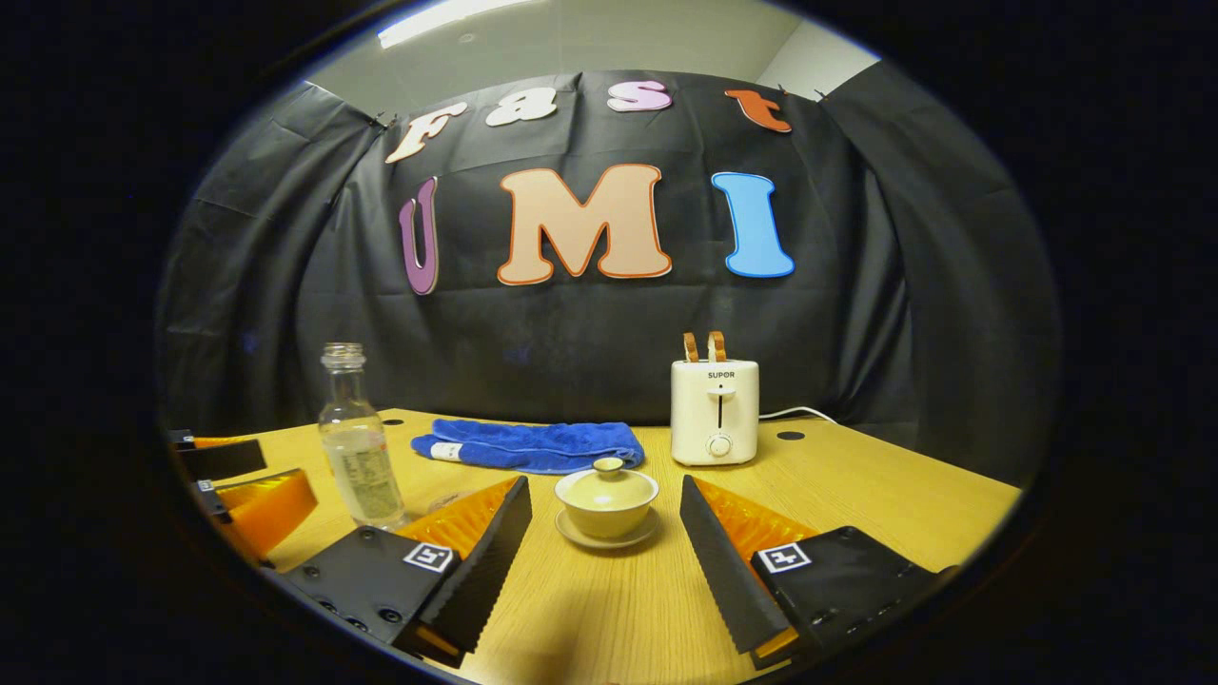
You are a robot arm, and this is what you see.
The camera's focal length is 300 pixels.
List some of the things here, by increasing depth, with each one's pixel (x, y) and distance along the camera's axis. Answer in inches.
1. white toaster: [715, 405], 15.7 in
2. blue towel: [559, 448], 17.6 in
3. colorful letter sign: [758, 253], 23.2 in
4. colorful letter sign: [620, 206], 23.8 in
5. colorful letter sign: [422, 276], 24.5 in

